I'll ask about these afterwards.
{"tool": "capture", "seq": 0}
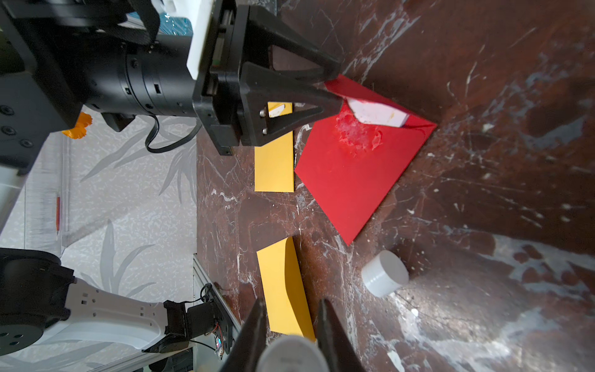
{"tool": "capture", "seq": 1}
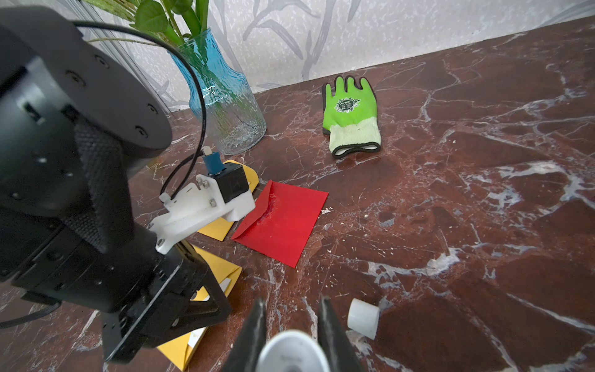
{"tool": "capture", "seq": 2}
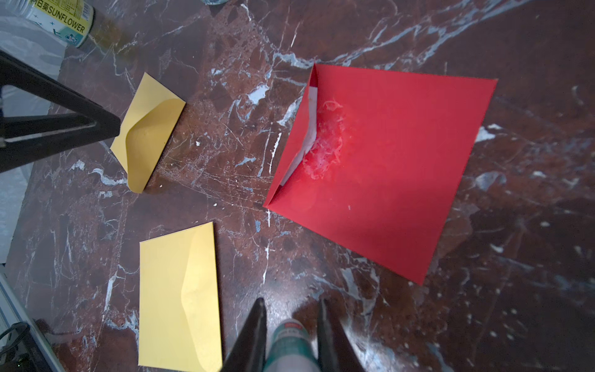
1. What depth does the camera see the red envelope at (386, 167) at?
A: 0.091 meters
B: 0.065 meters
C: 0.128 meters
C: 0.128 meters
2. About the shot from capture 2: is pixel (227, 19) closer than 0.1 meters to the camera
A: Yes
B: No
B: No
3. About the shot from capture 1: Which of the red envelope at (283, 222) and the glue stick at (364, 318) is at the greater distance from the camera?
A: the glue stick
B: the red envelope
B: the red envelope
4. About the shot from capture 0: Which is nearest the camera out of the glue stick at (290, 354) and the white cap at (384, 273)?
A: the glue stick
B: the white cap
A: the glue stick
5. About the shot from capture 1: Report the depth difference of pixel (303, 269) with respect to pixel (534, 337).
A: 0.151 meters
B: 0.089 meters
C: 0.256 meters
B: 0.089 meters
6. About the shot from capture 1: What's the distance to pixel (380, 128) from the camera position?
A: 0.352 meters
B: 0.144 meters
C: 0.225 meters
A: 0.352 meters
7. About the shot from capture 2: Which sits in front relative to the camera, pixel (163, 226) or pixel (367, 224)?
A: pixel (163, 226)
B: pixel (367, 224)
B: pixel (367, 224)
